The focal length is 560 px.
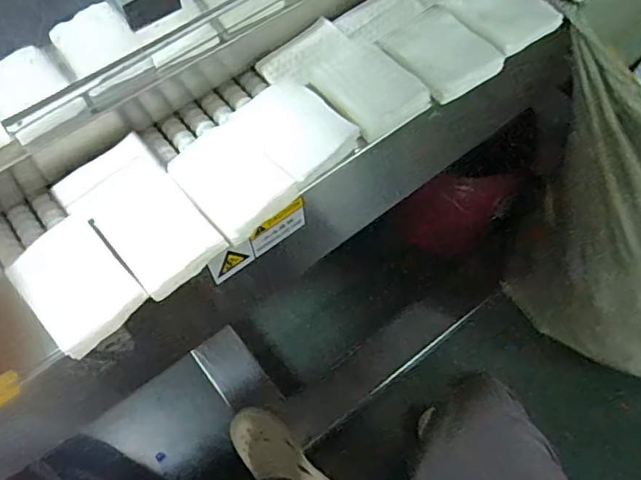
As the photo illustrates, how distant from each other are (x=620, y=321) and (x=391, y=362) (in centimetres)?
49.6

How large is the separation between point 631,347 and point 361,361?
0.55 metres

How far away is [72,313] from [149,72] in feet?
0.88

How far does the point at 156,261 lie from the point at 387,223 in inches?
32.83

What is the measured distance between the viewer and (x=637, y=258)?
81.6 centimetres

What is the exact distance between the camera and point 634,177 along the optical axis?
2.307ft

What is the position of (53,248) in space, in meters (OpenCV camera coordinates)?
(-0.219, 0.007, 0.442)

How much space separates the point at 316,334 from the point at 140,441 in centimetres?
46.6

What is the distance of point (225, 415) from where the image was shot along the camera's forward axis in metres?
1.14

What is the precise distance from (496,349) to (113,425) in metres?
0.85

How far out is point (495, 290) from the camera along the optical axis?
114.8cm

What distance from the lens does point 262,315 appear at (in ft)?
4.38

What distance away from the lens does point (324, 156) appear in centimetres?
47.2

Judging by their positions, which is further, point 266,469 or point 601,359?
point 601,359

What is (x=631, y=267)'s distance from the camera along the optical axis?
0.85 metres

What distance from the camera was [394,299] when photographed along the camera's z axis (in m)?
1.28

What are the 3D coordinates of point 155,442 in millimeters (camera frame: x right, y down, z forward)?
(-366, 449, 1205)

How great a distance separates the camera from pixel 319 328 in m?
1.33

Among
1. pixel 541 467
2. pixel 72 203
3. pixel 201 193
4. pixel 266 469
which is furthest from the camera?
pixel 266 469

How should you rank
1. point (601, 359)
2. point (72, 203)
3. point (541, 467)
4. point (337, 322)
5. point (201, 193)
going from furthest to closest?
point (337, 322) > point (601, 359) > point (541, 467) > point (72, 203) > point (201, 193)

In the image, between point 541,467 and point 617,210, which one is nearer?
point 541,467

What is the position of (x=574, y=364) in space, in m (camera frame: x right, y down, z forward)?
(0.508, 0.250, 1.146)

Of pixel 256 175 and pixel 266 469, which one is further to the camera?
pixel 266 469
